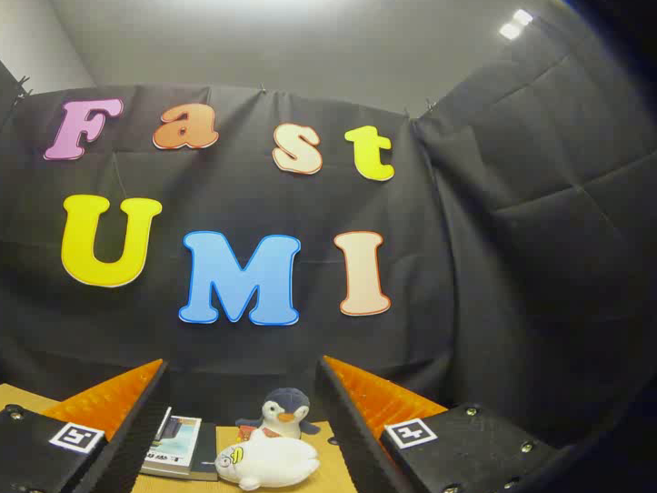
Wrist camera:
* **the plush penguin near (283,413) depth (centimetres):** 52.1
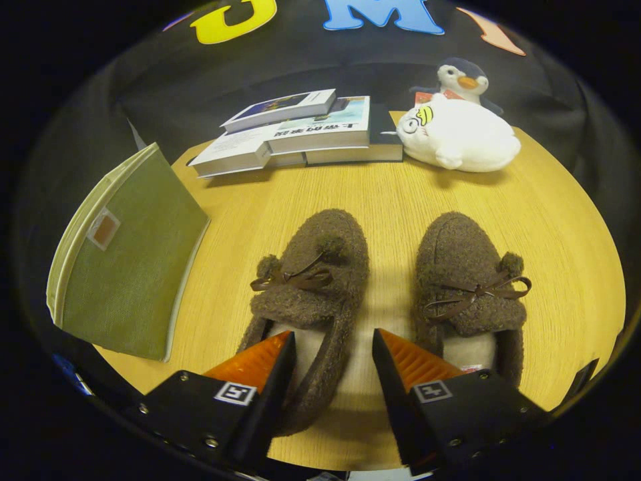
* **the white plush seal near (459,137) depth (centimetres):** 22.2
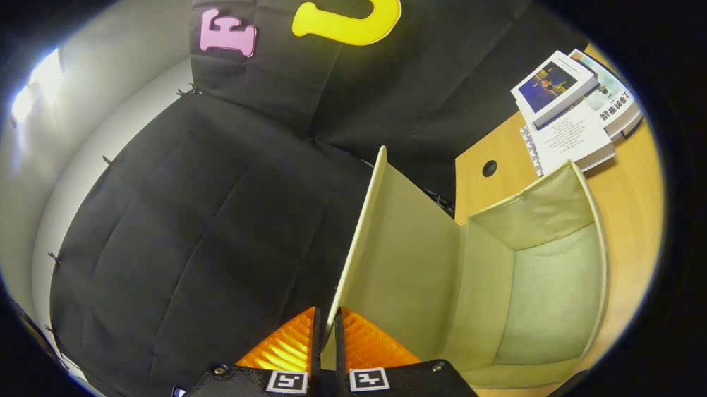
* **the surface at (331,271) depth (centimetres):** 75.0
